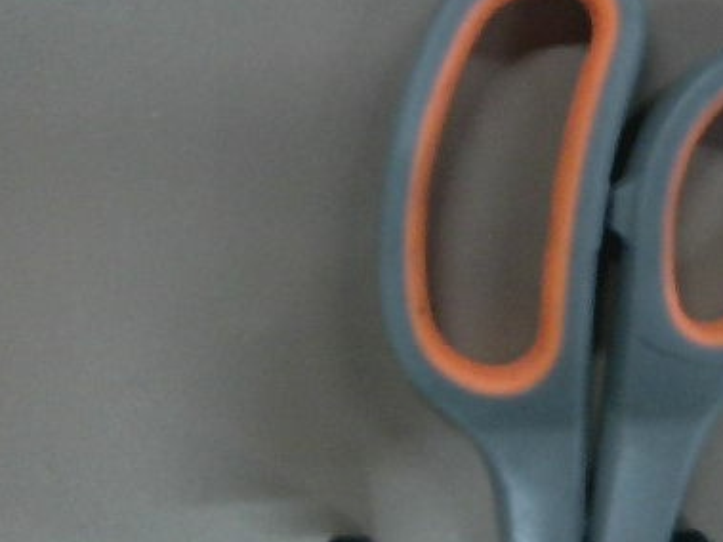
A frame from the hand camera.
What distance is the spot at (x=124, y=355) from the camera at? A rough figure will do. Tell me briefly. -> About 15 cm.
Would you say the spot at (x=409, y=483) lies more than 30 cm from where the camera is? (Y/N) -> N
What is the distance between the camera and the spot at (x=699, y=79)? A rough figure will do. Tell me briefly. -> Roughly 13 cm.
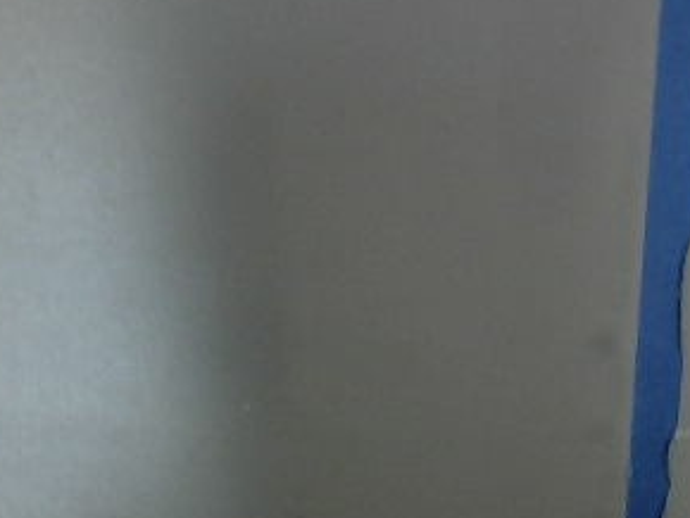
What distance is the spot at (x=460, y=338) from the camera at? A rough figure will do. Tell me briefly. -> About 23 cm.
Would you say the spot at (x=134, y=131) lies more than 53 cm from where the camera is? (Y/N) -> N
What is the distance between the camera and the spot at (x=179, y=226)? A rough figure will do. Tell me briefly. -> Roughly 23 cm.
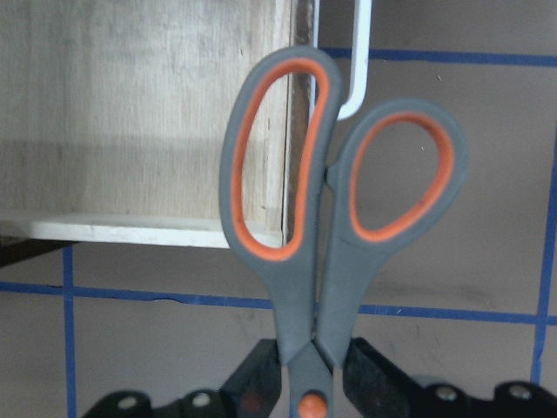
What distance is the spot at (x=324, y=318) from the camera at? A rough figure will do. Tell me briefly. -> About 15 cm.
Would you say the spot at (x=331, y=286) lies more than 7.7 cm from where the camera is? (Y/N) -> Y
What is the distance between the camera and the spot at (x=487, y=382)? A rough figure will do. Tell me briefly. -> Roughly 40 cm.
